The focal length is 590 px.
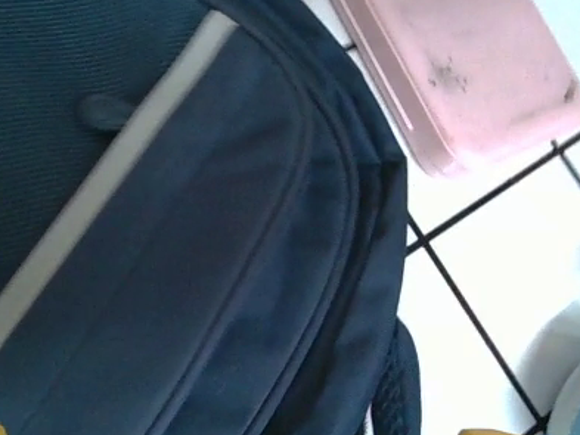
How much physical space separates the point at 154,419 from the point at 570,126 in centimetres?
24.1

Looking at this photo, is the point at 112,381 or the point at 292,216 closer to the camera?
the point at 112,381

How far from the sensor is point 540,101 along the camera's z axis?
0.291 meters

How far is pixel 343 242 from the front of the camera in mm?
220

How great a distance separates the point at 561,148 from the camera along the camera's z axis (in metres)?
0.327

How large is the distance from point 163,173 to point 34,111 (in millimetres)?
49

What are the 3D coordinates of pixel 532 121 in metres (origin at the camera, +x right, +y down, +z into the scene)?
(0.112, -0.044, 0.286)

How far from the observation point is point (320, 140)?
23.6cm

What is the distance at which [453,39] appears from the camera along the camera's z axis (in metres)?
0.284

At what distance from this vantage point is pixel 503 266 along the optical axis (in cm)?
29.5

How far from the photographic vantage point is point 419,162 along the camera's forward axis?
11.49 inches

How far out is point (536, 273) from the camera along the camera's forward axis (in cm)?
30.0

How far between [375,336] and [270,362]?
0.122 ft

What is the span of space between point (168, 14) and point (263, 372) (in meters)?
0.137

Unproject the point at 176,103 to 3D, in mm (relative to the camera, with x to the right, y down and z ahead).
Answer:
(-41, -40, 207)

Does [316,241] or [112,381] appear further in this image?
[316,241]

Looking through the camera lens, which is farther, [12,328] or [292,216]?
[292,216]

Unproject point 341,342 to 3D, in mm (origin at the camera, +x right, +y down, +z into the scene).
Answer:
(17, 43, 201)

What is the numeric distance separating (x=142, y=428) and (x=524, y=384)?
19.0 centimetres

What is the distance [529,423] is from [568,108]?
0.150m

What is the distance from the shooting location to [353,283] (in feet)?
0.695
